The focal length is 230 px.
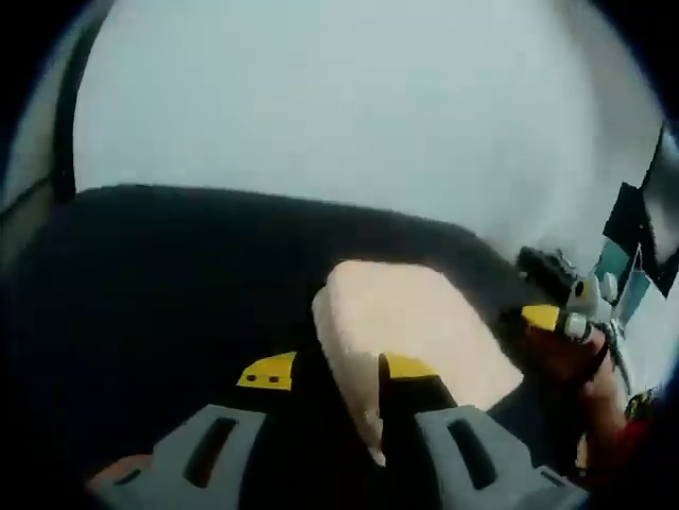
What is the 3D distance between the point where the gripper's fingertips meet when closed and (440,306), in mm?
116

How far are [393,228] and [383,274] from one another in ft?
0.89

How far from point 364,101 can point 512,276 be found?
56.8 centimetres

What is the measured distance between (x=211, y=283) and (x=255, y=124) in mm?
330

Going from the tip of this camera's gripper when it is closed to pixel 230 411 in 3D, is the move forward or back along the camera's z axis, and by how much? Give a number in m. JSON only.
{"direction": "back", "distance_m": 0.068}

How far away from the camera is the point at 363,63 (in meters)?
0.33

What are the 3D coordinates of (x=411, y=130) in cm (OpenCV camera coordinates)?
(16.1, -30.2, 46.2)

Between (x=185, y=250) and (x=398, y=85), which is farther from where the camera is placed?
(x=398, y=85)

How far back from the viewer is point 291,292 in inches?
8.84

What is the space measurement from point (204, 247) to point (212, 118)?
0.28m

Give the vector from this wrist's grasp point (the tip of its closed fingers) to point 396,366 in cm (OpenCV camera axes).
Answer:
(2.7, 0.2, -2.8)

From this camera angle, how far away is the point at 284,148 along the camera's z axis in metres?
0.41

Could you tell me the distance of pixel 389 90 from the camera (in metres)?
0.39

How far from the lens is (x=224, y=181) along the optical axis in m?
0.41

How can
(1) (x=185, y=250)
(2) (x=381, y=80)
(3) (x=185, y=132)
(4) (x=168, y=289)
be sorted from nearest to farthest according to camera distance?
1. (4) (x=168, y=289)
2. (1) (x=185, y=250)
3. (3) (x=185, y=132)
4. (2) (x=381, y=80)

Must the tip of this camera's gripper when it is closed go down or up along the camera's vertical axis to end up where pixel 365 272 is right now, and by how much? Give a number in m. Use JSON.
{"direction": "up", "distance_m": 0.036}

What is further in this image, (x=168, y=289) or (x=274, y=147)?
(x=274, y=147)

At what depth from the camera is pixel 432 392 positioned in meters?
0.07

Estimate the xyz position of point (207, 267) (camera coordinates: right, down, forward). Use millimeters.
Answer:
(-149, 12, 213)

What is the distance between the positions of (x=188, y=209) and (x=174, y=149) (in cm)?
17.4

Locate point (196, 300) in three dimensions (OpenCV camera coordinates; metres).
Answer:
(-0.137, 0.041, 0.173)

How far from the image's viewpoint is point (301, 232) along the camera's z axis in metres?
0.34

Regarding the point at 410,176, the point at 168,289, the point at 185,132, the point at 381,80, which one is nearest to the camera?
the point at 168,289

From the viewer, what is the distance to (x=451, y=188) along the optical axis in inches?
24.05

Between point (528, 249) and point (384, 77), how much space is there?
1.26 m

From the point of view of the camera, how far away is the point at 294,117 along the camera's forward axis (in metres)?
0.38
